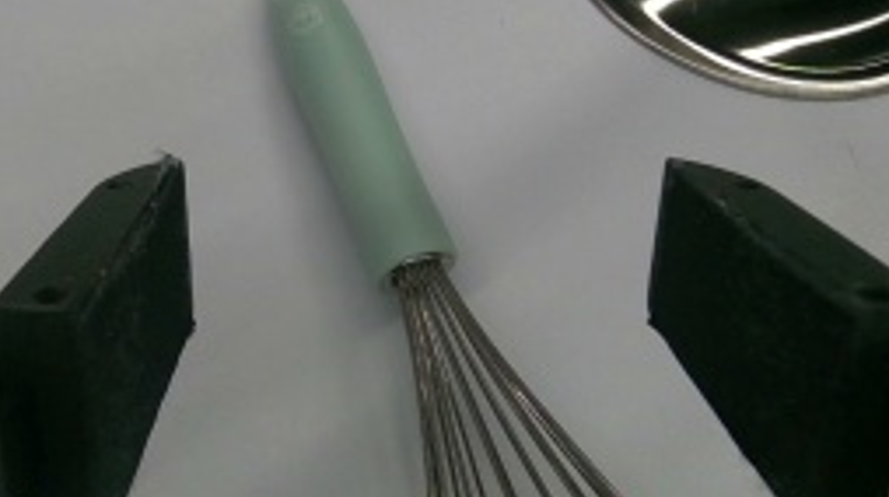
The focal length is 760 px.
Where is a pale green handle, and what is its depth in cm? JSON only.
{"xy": [330, 71], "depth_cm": 21.6}
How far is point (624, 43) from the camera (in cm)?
25.0
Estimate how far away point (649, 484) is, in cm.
18.1
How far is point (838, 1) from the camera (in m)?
0.251
